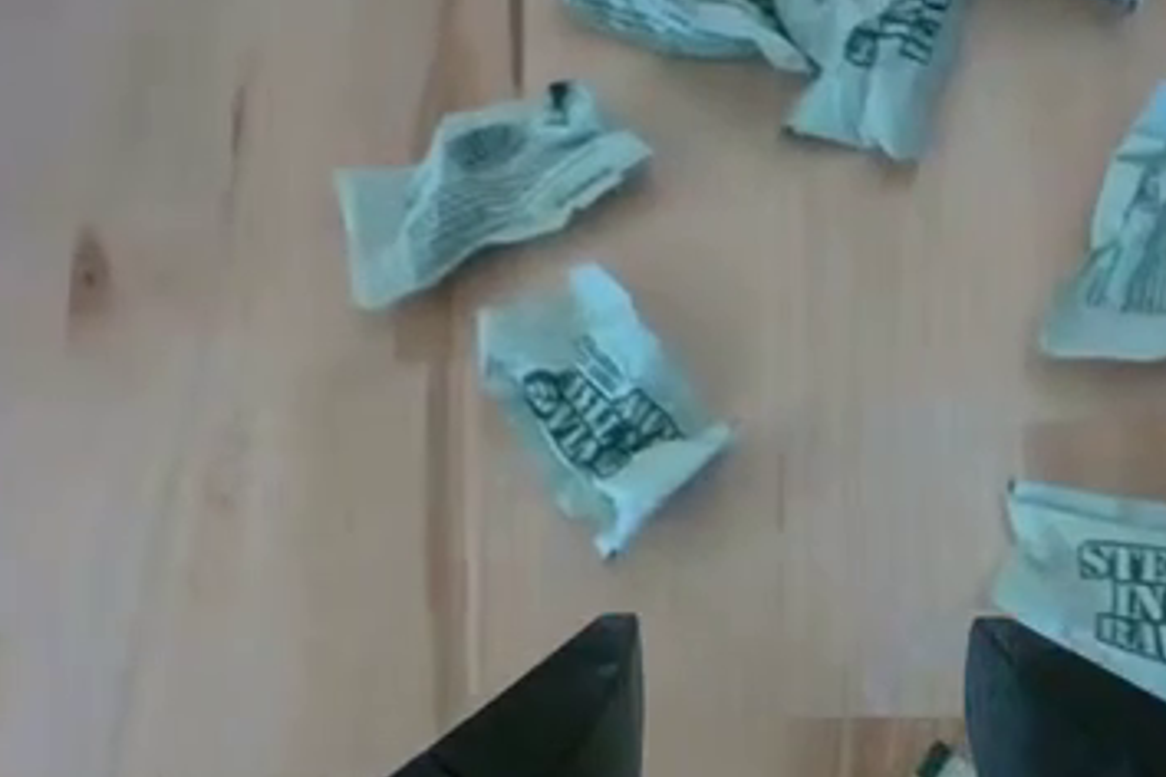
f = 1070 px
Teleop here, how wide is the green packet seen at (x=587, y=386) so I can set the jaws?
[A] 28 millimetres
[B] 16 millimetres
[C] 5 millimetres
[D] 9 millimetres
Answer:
[A] 28 millimetres
